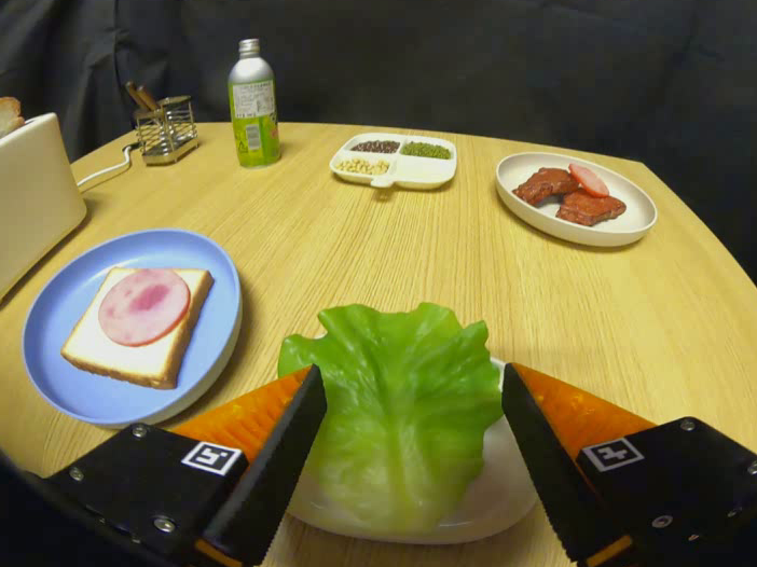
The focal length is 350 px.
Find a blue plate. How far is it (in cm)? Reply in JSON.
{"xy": [187, 252], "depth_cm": 24.6}
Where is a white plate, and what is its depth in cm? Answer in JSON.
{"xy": [633, 220], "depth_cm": 34.9}
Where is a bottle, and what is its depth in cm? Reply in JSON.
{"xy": [249, 78], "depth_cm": 36.1}
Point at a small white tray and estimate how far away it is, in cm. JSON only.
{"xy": [412, 171], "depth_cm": 40.8}
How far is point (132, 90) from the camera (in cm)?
31.4
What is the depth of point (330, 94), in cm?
65.2
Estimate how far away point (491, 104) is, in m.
0.599
